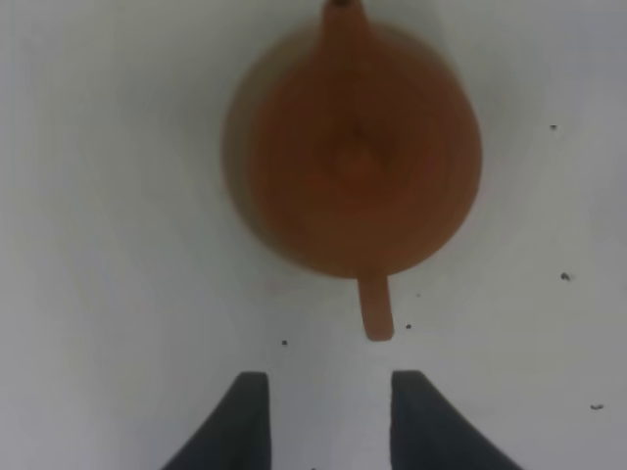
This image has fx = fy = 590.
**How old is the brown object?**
Can't tell from the photo.

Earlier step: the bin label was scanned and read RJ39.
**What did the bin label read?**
The bin label read RJ39.

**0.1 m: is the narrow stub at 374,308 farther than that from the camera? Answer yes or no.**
Yes.

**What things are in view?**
A brown object with narrow parts sticking out, a pale surface with small dark specks, and two dark gripper fingers are in view.

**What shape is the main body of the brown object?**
Its main body is round.

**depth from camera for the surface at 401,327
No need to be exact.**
About 0.29 m.

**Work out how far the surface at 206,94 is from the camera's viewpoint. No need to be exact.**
About 0.28 m.

